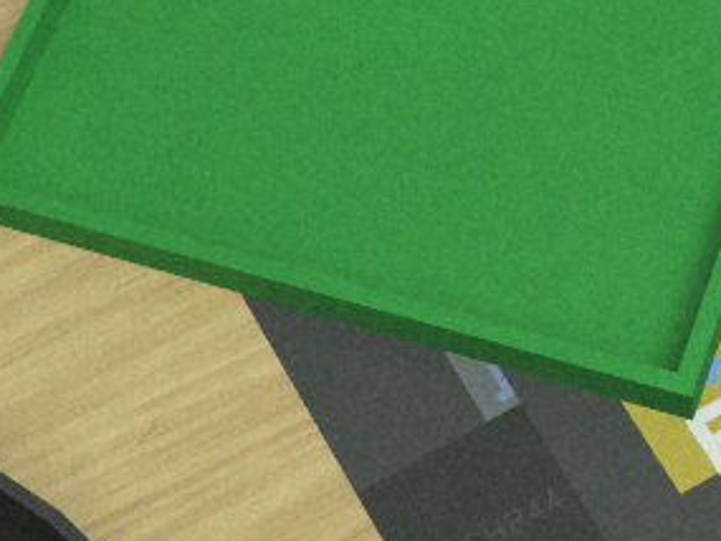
Does the gap between the lens and pixel (666, 195) exceed 100 cm?
[A] No [B] Yes
[A] No
What is the Euclidean distance between pixel (59, 327) and pixel (486, 251)?
[A] 10 cm [B] 6 cm
[A] 10 cm
What's the camera's distance to pixel (443, 39)?
[A] 59 cm [B] 103 cm [C] 178 cm [D] 308 cm
[A] 59 cm
Can you tell how far pixel (59, 327) is from the camera?
[A] 36 cm [B] 23 cm [C] 58 cm
[C] 58 cm
